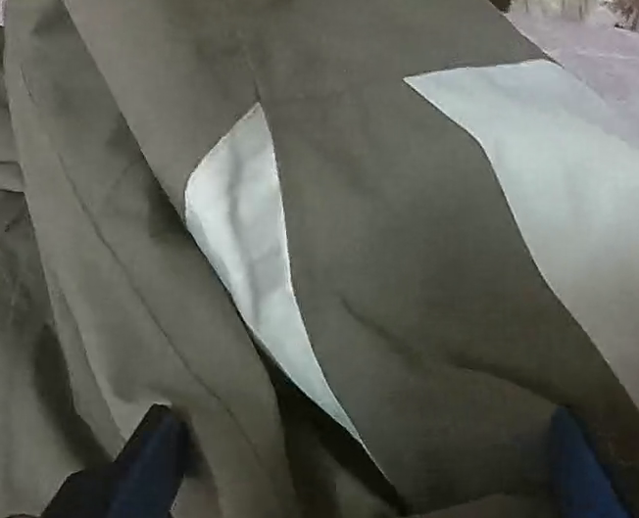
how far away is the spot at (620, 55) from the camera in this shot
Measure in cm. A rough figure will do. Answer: About 53 cm
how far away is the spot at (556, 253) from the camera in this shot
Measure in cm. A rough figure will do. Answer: About 14 cm
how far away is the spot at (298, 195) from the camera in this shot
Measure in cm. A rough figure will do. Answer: About 14 cm
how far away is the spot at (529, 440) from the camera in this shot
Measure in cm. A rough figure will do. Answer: About 11 cm
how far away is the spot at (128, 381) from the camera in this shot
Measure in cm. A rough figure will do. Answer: About 13 cm
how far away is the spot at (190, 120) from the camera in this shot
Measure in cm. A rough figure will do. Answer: About 15 cm
